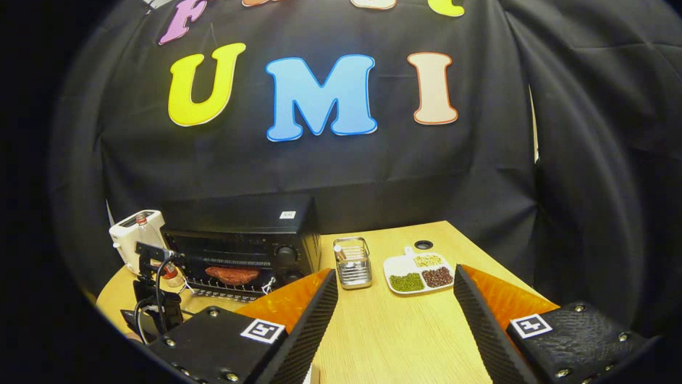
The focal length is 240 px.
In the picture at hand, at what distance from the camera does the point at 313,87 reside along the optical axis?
643 millimetres

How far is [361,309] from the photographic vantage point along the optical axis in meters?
0.41

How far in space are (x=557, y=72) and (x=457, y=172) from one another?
0.58 meters

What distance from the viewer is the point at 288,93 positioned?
64.9 cm

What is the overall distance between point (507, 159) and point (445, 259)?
0.48m

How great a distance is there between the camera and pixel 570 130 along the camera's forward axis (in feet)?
1.47

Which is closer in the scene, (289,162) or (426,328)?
(426,328)

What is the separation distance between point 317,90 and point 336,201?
39.5cm

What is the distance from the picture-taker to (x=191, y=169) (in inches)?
28.48

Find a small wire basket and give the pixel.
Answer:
(352, 263)

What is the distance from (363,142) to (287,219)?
1.233ft

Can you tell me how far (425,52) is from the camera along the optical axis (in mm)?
602

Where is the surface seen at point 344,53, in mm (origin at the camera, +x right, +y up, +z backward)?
(-14, 486, -612)

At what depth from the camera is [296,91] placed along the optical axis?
64.7 cm

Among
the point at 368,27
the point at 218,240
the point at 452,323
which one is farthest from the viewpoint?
the point at 368,27

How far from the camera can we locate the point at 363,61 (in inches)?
24.32

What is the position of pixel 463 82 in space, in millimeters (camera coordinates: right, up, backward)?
(400, 424, -625)

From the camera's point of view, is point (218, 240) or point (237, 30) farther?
point (237, 30)
